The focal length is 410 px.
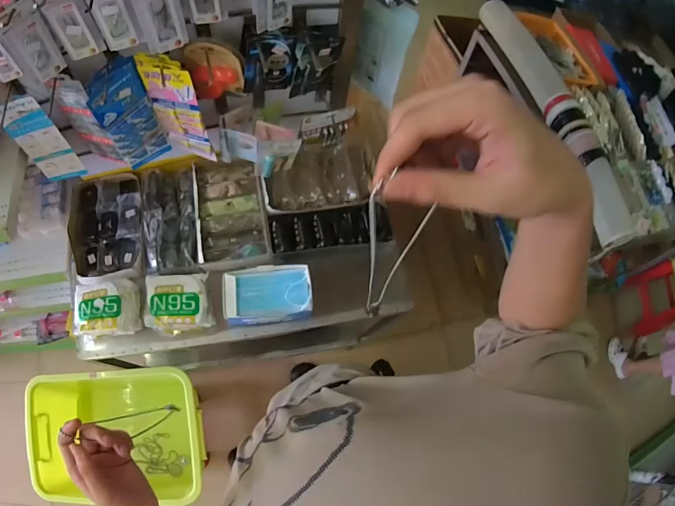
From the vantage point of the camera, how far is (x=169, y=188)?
3.082 ft

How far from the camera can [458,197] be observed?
0.226 metres

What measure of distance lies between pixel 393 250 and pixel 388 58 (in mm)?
447

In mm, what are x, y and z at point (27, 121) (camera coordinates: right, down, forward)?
(-563, -271, 568)

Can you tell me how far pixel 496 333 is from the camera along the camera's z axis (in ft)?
1.261

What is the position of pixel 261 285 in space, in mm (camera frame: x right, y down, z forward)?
(-163, 68, 848)

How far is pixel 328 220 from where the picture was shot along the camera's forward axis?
93.7 cm

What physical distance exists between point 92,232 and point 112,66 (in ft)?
1.567

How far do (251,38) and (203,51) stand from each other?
82 millimetres

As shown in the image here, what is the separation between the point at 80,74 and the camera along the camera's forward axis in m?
0.585

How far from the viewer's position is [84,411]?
1.093 m

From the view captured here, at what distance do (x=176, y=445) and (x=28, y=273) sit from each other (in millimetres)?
724

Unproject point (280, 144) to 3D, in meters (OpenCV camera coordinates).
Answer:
(-0.105, -0.212, 0.770)

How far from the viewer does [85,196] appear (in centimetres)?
86.6

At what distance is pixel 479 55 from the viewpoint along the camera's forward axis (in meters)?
1.544

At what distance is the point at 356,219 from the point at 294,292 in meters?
0.230

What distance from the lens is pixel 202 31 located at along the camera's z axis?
588 mm
